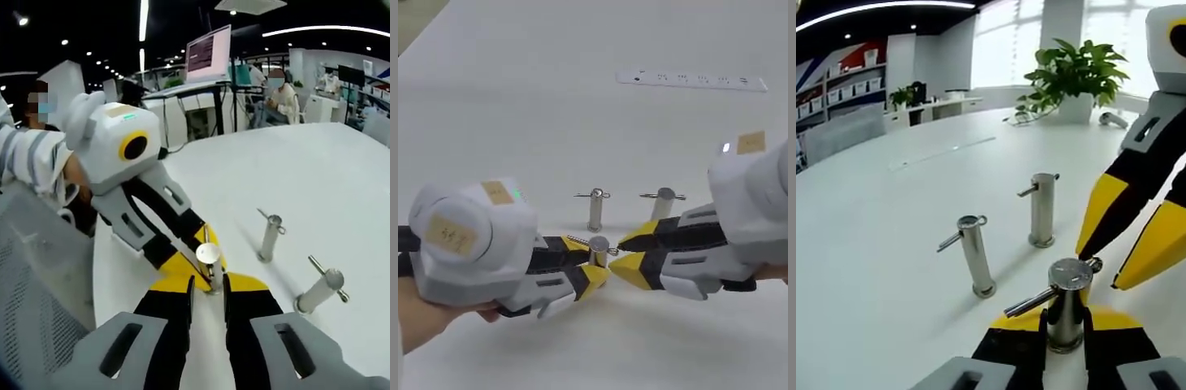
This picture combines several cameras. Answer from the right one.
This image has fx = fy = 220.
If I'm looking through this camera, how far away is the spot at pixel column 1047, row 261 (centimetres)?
17.9 cm.
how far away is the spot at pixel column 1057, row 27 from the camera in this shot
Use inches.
87.2 in.
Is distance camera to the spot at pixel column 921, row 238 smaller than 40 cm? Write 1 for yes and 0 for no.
1
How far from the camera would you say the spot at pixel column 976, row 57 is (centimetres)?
363.0 cm.
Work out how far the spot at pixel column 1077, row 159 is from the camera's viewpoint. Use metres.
0.406 m.
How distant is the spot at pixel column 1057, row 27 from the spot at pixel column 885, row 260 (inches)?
124.0 in.
